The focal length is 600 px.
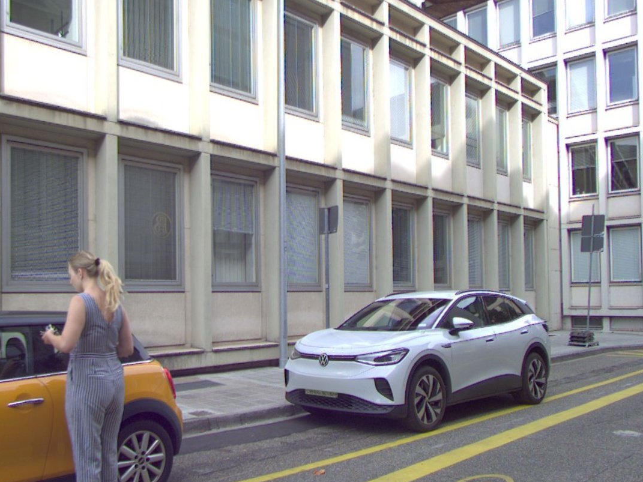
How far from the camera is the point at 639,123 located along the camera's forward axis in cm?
2394

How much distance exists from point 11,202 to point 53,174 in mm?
872

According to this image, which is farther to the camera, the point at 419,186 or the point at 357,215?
the point at 419,186

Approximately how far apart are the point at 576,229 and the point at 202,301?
18.9 metres

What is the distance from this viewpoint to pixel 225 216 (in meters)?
12.1

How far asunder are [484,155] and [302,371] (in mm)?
14539

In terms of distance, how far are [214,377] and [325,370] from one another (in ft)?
11.1

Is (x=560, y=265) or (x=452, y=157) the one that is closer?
(x=452, y=157)

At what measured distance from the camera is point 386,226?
1517 centimetres

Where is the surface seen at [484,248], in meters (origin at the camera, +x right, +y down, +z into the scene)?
(5.03, 0.26, 19.93)

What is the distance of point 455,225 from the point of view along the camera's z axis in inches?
719

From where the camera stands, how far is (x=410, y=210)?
16737mm

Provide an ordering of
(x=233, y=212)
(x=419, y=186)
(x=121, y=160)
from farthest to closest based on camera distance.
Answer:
(x=419, y=186) > (x=233, y=212) > (x=121, y=160)

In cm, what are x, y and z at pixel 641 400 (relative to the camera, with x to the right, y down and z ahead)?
(440, 217, 907)

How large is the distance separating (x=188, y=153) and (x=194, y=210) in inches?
39.9

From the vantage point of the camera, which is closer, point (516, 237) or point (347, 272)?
point (347, 272)

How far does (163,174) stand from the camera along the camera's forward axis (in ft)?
35.2

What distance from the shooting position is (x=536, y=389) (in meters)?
9.05

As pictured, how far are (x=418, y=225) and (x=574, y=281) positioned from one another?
10943 mm

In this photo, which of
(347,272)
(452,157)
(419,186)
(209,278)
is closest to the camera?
(209,278)

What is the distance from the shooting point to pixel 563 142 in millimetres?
25455

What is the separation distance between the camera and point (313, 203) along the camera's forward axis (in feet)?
44.3

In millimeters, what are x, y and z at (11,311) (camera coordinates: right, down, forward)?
(-2224, 479, 3976)
